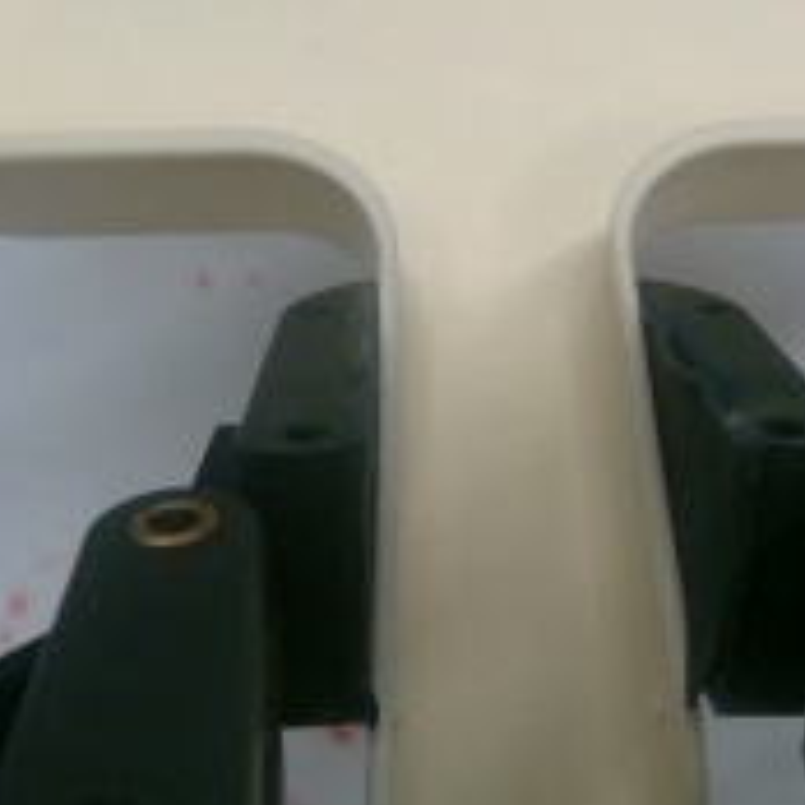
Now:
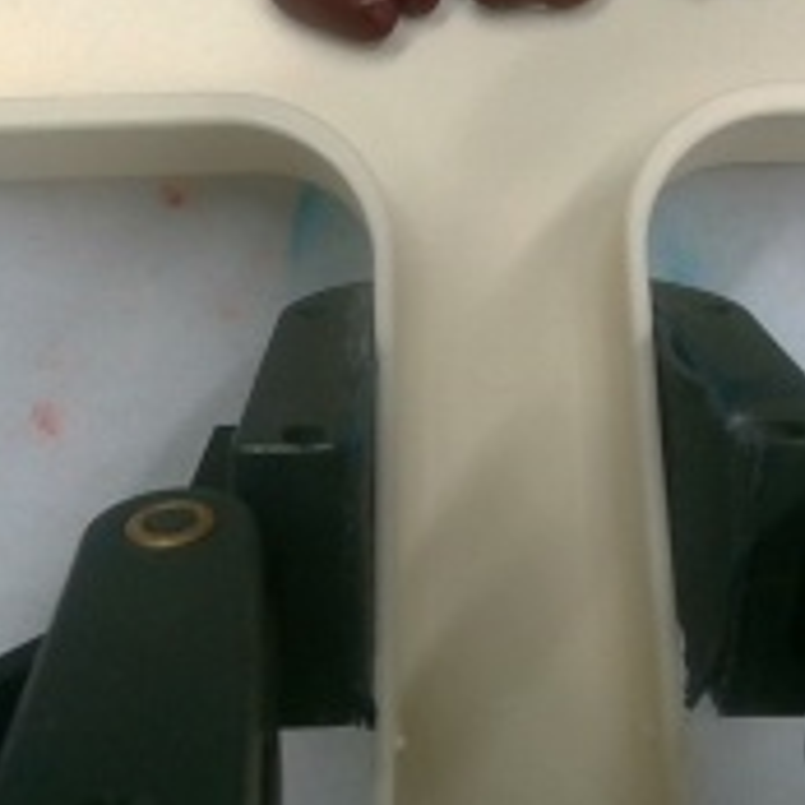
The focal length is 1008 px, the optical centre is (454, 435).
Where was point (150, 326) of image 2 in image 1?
out of view
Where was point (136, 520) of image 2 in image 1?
on the gripper
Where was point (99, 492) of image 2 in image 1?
out of view
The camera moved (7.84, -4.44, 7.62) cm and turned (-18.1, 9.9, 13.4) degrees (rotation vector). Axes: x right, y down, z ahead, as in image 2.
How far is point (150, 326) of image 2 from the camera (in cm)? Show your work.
Match in image 1: out of view, so can't triangulate
Depth by eye ≈ 11.3 cm
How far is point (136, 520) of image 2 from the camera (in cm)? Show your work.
Match in image 1: it moves with the camera, so can't triangulate
Depth by eye ≈ 6.8 cm
